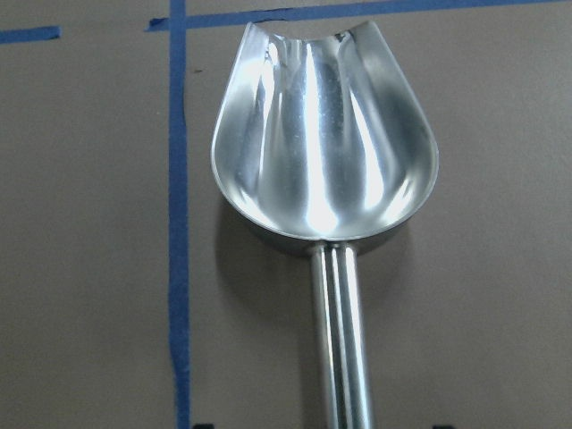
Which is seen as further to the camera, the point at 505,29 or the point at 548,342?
the point at 505,29

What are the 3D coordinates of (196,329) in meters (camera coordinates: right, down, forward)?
(-0.043, 0.055, 0.195)

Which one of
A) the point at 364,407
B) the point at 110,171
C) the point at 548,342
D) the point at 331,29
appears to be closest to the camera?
the point at 364,407

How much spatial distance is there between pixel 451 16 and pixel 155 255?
0.754 ft

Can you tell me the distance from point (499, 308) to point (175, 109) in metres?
0.200

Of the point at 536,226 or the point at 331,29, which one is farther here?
the point at 331,29

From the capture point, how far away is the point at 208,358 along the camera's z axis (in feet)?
0.625

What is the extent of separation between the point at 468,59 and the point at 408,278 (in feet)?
0.466

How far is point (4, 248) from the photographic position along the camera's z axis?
20.8 centimetres

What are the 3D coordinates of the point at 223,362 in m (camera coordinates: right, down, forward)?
(-0.029, 0.069, 0.190)

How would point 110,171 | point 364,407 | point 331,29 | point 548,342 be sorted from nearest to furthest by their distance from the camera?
point 364,407
point 548,342
point 110,171
point 331,29

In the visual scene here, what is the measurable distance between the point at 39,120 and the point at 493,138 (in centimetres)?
25.5

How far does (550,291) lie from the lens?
0.664ft

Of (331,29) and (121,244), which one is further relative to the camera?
(331,29)

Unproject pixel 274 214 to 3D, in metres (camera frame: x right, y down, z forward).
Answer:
(-0.006, 0.000, 0.199)

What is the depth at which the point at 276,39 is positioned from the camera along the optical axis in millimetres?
234

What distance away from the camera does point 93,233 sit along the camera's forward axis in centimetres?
21.0

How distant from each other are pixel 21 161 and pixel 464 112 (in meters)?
0.248

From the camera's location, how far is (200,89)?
9.46 inches

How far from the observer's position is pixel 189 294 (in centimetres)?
20.0

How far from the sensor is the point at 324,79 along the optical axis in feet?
0.739

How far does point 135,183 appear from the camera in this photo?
22.0cm

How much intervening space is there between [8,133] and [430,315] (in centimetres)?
24.5
